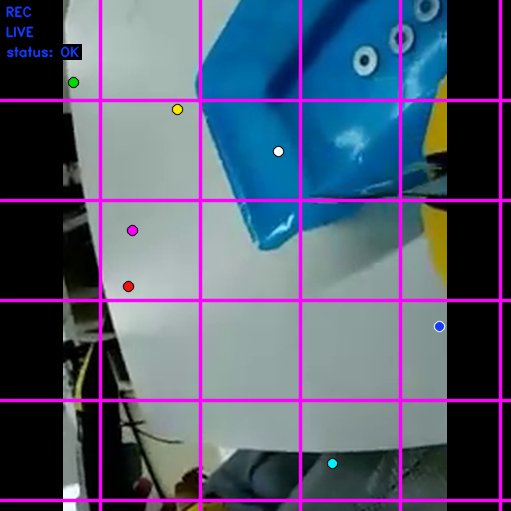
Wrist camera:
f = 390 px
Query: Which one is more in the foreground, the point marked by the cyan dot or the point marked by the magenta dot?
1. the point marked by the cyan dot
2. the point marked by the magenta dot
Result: 1
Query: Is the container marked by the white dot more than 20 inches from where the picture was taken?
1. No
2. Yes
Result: 1
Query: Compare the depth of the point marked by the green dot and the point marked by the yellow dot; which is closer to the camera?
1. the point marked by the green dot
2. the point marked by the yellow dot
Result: 2
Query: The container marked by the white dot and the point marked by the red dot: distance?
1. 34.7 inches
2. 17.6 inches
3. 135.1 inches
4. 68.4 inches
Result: 2
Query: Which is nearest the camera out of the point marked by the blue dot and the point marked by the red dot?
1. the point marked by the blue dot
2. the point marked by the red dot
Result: 1
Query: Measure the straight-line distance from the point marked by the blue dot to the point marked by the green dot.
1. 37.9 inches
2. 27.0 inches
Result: 1
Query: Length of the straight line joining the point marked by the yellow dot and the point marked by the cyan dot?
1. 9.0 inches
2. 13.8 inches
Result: 2
